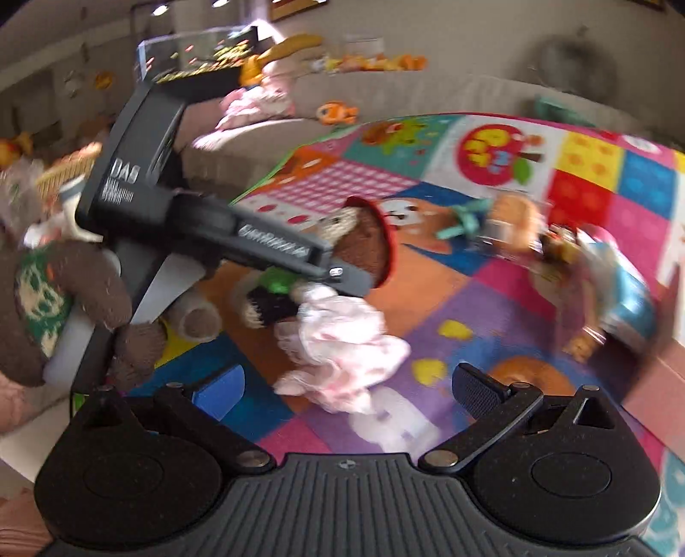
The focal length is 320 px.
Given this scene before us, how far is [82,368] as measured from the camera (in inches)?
4.69

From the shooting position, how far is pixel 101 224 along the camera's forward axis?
0.12 metres

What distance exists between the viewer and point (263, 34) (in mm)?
1918

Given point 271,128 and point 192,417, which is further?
point 271,128

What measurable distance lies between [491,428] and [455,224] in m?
0.34

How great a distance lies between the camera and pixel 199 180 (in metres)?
1.63

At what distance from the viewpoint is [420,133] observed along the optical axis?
0.53 m

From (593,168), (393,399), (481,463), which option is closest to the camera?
(481,463)

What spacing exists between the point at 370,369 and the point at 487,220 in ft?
0.71

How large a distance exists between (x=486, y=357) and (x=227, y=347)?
192mm

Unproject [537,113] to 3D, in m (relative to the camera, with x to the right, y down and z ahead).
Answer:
(0.599, -0.557, 0.763)

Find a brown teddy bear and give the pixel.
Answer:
(51, 291)

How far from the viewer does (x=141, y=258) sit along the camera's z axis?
0.14 meters

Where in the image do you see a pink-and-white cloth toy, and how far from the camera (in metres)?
(342, 346), 0.171 metres

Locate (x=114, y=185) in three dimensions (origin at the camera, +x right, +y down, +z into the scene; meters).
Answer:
(-0.109, -0.049, 0.115)

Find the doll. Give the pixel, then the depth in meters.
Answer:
[363, 240], 0.225 meters

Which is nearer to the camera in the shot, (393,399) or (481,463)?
(481,463)

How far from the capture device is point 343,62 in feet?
4.73

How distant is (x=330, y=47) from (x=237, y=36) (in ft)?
3.70

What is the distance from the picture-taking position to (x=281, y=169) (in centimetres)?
62.2
